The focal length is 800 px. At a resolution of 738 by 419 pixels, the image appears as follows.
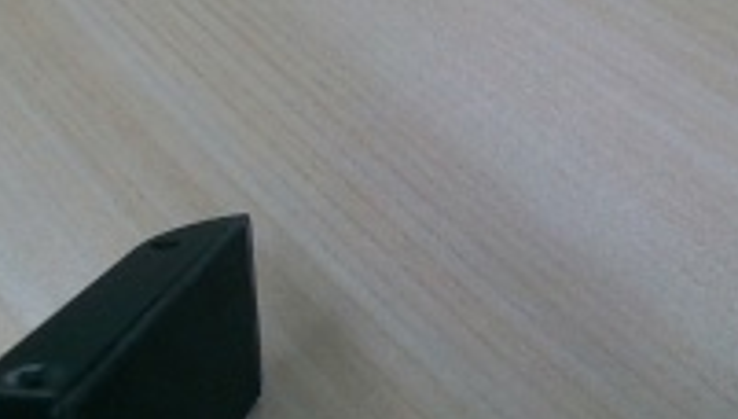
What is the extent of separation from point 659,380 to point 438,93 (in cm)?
5.3

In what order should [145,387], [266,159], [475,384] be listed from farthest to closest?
[266,159], [475,384], [145,387]

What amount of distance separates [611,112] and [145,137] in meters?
0.069

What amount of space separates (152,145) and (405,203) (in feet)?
0.128

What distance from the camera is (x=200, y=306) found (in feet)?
0.250

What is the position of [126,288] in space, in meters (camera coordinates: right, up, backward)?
(-0.020, -0.007, -0.073)

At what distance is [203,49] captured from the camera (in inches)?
5.17

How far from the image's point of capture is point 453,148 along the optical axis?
11.6 cm

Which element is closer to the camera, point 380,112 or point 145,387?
point 145,387

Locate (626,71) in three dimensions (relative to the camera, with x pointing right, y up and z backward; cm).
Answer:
(4.0, 2.1, -11.9)

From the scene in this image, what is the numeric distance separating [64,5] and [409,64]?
58mm

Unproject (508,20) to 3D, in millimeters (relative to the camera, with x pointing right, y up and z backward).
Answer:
(23, 30, -126)

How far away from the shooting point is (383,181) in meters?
0.115

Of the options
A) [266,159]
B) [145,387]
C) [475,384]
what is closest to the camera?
[145,387]

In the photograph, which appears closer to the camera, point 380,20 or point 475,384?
point 475,384

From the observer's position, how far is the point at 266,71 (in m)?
0.128

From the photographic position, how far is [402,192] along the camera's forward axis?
114 millimetres

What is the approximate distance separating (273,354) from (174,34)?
2.24 inches

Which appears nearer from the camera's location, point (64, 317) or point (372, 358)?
point (64, 317)

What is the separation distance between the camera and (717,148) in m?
0.110

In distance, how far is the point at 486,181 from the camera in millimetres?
113

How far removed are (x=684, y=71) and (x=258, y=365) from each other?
0.247 ft

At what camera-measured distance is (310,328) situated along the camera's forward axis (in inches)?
4.21
